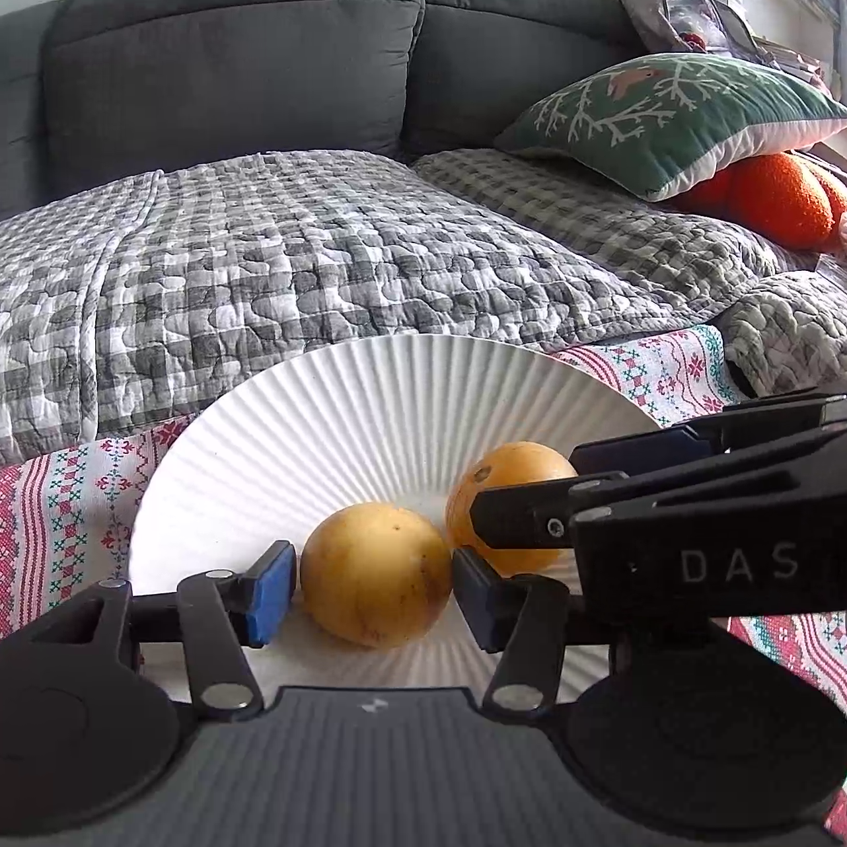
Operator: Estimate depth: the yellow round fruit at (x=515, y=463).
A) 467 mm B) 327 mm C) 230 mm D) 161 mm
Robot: D
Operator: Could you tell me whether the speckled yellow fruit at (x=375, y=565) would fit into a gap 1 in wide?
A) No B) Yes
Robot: A
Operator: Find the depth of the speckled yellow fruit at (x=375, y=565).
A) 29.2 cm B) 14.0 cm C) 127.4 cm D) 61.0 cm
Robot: B
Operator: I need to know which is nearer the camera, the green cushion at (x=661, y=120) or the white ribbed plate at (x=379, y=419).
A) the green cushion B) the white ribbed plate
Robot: B
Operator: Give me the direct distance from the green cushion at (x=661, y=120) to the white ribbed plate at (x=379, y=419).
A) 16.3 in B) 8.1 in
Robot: A
